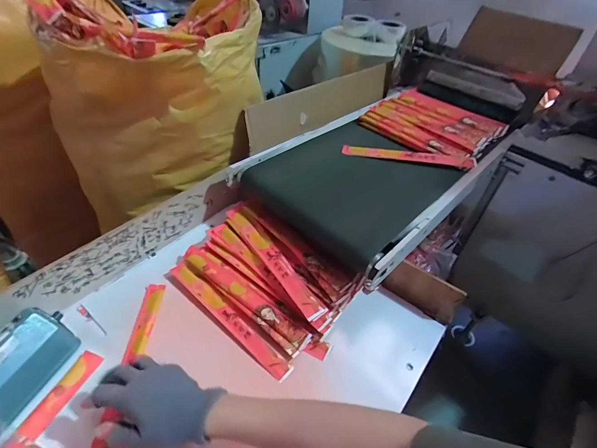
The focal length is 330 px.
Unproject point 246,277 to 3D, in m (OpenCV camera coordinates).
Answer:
(-0.090, 0.094, 0.581)

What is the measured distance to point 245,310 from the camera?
1.789ft

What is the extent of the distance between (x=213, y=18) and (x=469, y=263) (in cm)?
94.1

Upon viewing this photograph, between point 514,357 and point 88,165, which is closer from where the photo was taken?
point 88,165

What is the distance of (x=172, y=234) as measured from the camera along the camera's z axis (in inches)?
25.85

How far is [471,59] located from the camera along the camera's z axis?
3.735ft

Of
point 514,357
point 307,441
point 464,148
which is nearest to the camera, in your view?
point 307,441

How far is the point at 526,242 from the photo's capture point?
83.1cm

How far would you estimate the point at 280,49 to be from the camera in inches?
53.67

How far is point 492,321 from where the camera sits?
3.379 ft

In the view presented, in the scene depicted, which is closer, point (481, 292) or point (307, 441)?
point (307, 441)

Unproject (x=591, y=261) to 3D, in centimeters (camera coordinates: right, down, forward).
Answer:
(65.0, 8.3, 74.0)

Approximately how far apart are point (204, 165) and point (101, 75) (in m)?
0.226

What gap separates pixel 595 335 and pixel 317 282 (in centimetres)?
75.9

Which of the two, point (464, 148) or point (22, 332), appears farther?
point (464, 148)

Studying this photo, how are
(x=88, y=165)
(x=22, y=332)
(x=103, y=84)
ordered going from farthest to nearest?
(x=88, y=165), (x=103, y=84), (x=22, y=332)

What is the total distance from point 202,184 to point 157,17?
1418 millimetres

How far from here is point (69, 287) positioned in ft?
1.754

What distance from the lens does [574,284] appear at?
78.7 centimetres

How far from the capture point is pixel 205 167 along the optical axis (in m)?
0.689

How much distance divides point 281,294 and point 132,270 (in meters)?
0.291

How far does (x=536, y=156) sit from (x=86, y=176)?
974mm

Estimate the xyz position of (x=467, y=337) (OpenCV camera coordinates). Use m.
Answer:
(0.558, 0.375, 1.105)
